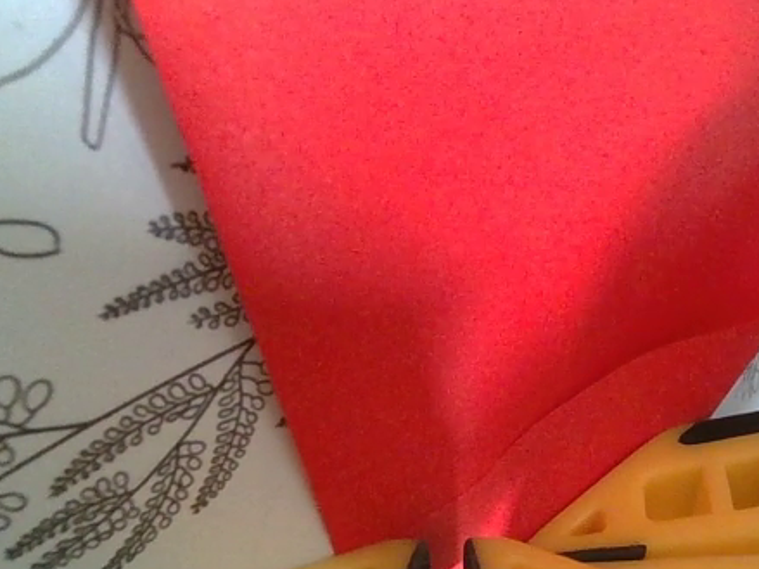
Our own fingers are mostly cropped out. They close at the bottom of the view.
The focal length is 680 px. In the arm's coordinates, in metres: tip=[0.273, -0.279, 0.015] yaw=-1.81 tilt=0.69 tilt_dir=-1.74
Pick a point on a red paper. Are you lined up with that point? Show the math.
Red paper: pixel (484, 128)
Spot straight below the gripper: (438, 560)
Offset right in the image ≈ 0.007 m
Offset up in the image ≈ 0.058 m
Image right, in the arm's axes = (cos(yaw), sin(yaw)) = (cos(-1.81), sin(-1.81)) = (-0.237, -0.972)
Image up, in the arm's axes = (-sin(yaw), cos(yaw)) = (0.972, -0.237)
Move = offset right * image right + offset up * image up = 0.007 * (-0.237, -0.972) + 0.058 * (0.972, -0.237) = (0.055, -0.021) m
Target = tip + move = (0.273, -0.279) + (0.055, -0.021) = (0.328, -0.300) m
Distance to move = sqrt(0.055^2 + (-0.021)^2) = 0.059 m
Lined up (within 0.02 m)? 0.059 >= 0.02, so no
